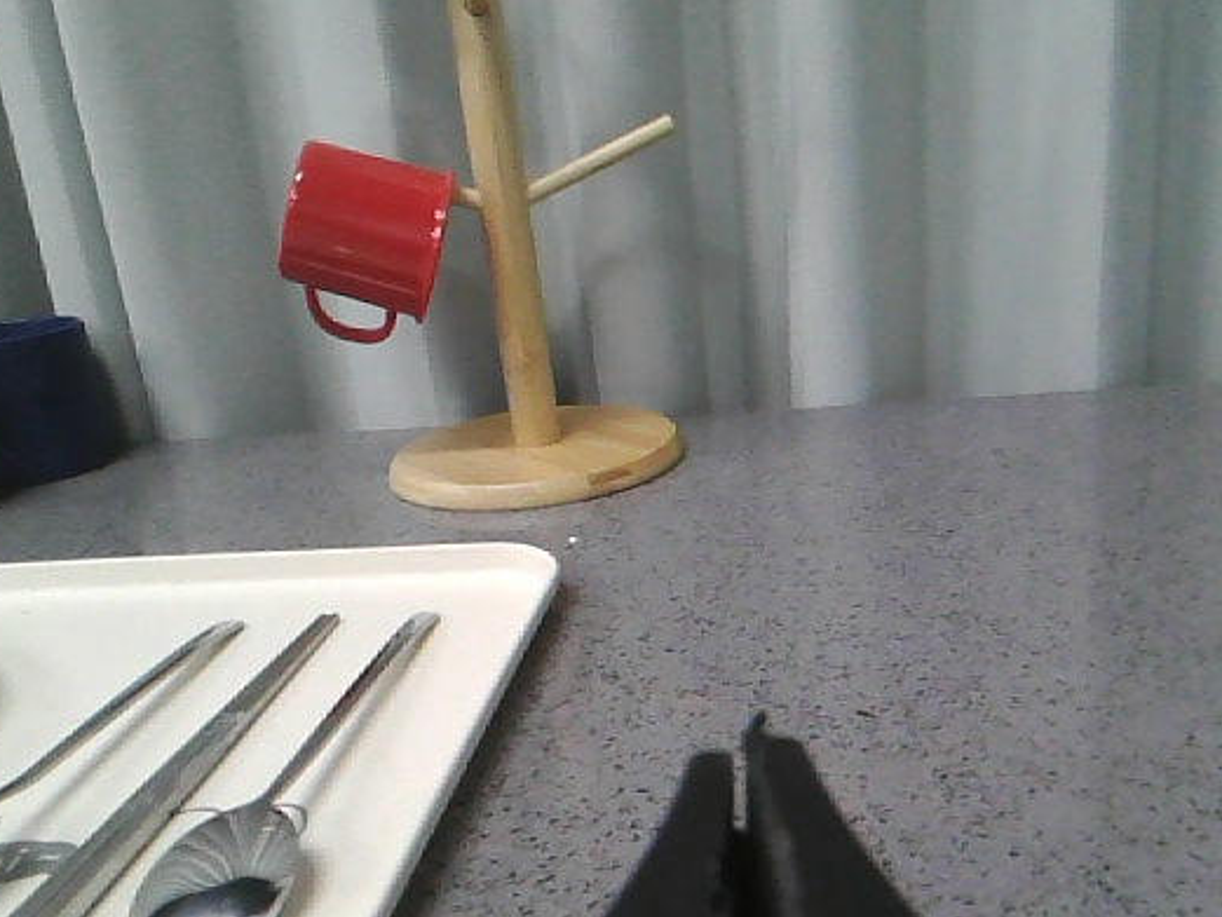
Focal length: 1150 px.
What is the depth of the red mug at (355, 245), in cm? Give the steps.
Actual span ≈ 6.7 cm
Edges: (283, 228), (438, 265)
Span in pixels = √((438 - 283)² + (265 - 228)²) = 159 px
Depth = focal length · actual span / span in pixels = 1150 · 6.7 / 159 = 48.5 cm
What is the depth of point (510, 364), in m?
0.58
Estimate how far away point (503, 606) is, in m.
0.43
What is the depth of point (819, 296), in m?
0.65
